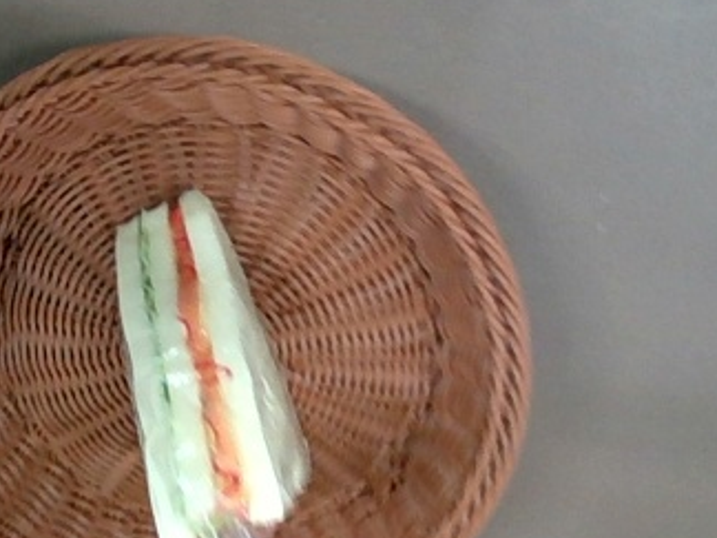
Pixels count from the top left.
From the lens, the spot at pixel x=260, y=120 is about 38 centimetres away.
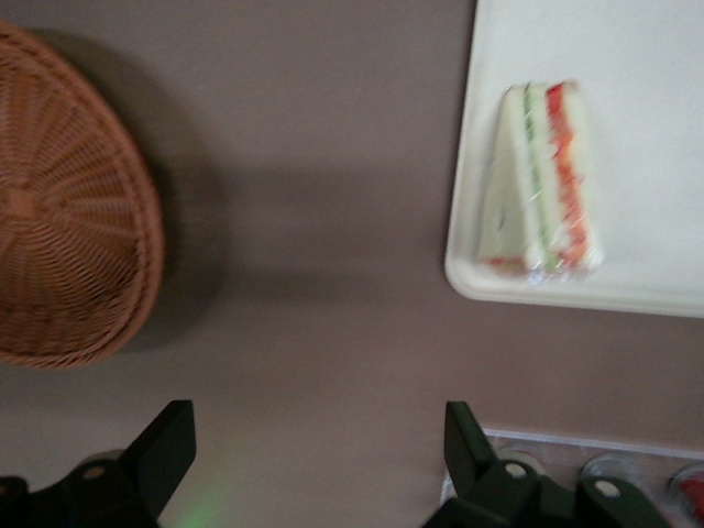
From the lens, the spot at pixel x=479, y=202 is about 35 centimetres away.
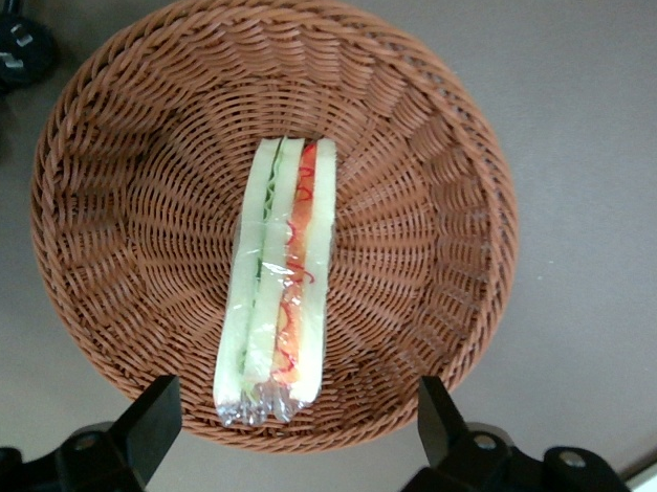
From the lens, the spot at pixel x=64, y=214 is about 25 centimetres away.
